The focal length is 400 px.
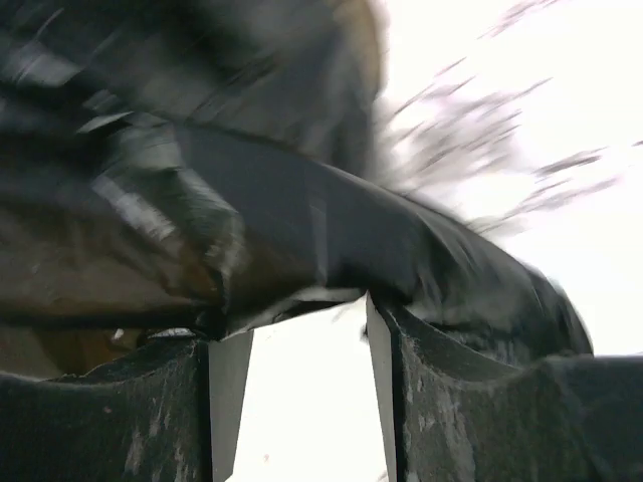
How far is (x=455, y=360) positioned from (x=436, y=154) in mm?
181

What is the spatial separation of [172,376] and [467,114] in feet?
0.71

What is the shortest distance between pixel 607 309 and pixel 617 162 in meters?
0.07

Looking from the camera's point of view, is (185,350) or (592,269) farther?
(592,269)

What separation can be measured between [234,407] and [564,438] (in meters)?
0.10

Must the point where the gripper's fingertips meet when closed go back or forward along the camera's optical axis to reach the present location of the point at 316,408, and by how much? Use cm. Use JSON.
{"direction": "forward", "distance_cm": 10.5}

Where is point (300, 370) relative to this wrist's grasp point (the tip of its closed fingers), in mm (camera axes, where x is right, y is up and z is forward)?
(-10, -65, 114)

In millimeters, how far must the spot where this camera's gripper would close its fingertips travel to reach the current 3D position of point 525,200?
135

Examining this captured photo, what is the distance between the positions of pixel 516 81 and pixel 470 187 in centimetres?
6.3

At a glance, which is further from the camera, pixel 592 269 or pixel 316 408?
pixel 316 408

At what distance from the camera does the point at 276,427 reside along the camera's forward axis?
26.7 cm

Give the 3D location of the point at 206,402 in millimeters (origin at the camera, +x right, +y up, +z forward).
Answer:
(-28, -37, 91)

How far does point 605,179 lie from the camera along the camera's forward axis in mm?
192

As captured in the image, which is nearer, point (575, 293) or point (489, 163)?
point (575, 293)

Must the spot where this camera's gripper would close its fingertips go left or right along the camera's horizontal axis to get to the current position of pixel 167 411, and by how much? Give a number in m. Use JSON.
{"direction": "left", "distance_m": 0.022}

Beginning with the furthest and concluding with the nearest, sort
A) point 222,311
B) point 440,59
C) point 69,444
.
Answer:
point 440,59
point 222,311
point 69,444

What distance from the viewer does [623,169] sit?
0.19m

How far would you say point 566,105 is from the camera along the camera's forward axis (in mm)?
205

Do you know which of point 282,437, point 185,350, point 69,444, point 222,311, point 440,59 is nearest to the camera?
point 69,444

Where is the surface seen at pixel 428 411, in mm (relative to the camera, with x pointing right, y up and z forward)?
(17, -27, 62)

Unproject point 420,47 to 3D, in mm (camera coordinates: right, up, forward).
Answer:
(61, 125, 248)

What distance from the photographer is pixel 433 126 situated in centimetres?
23.8

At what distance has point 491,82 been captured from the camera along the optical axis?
224 mm

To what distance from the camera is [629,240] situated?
0.607 feet

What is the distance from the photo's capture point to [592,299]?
18.9 cm

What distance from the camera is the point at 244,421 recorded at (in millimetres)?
280

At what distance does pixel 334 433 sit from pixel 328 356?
4.7 cm
